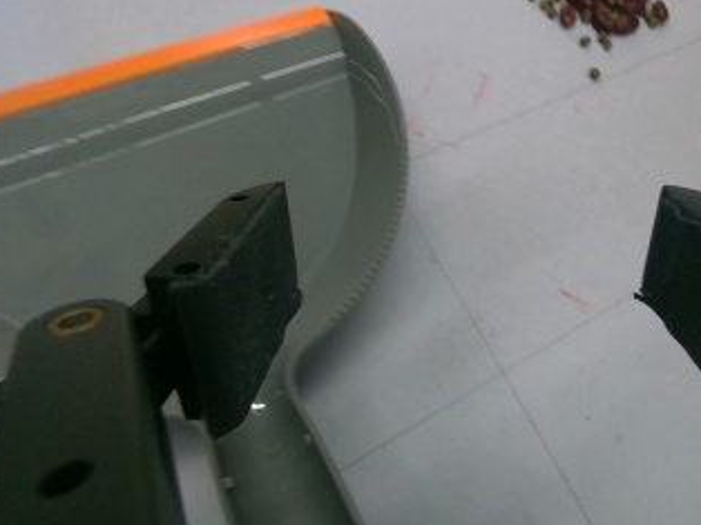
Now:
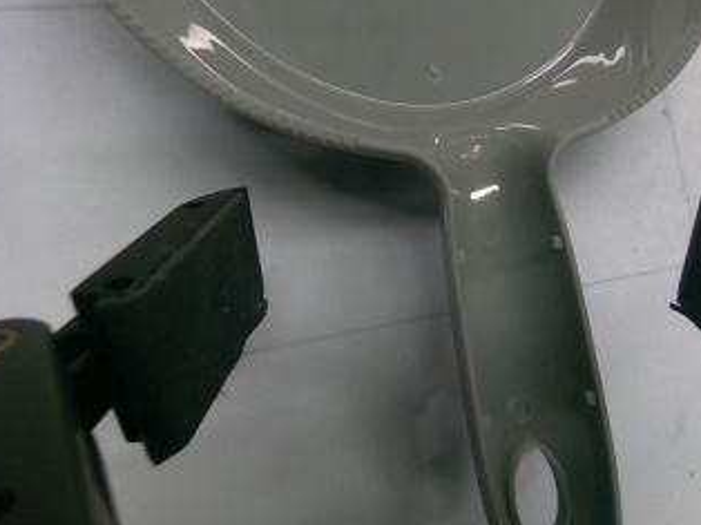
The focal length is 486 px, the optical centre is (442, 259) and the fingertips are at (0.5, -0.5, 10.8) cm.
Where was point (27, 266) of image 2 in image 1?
out of view
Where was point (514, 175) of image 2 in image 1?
[269, 389]
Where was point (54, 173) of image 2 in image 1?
out of view
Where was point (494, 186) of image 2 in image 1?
[260, 403]
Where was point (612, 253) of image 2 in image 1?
[420, 396]
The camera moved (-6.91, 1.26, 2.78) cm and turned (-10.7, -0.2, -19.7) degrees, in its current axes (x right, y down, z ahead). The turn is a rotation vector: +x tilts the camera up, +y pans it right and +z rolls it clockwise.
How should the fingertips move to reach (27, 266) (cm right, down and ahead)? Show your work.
Match in image 1: out of view, so can't triangulate
Estimated depth ≈ 11.3 cm
Right of the camera = (x - centre x) × depth / focal length = (27 - 442) × 11.3 / 486 = -9.6 cm
Down from the camera = (y - centre y) × depth / focal length = (266 - 259) × 11.3 / 486 = 0.2 cm
From the fingertips = (right, down, depth) - fingertips = (-9.6, 0.2, 11.3) - (0.5, -0.5, 10.8) = (-10.1, 0.7, 0.5) cm
If I closed now, would that point be between the fingertips? no
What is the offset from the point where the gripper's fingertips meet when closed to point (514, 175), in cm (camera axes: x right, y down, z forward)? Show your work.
Match in image 1: (269, 389)
Lens distortion: small
With the camera's turn undone = (269, 389) rotated by (10.7, 0.2, 19.7) degrees = (257, 234)
Disparity in x = 257 - 514 = -257 px
Pixels from centre = 257 - 442 = -185 px
Depth = (focal length × move right - pixels from centre × move ahead) / disparity = (486 × (-6.91) - (-185) × 2.78) / (-257) = (-3358.26 - (-514.3)) / (-257) = -2843.96 / (-257) = 11.1 cm
Right of the camera = (x - centre x) × depth / focal length = (514 - 442) × 11.1 / 486 = 1.6 cm
Down from the camera = (y - centre y) × depth / focal length = (175 - 259) × 11.1 / 486 = -1.9 cm
From the fingertips = (right, down, depth) - fingertips = (1.6, -1.9, 11.1) - (0.5, -0.5, 10.8) = (1.1, -1.4, 0.3) cm
If I closed now, would that point be between the fingertips? maybe
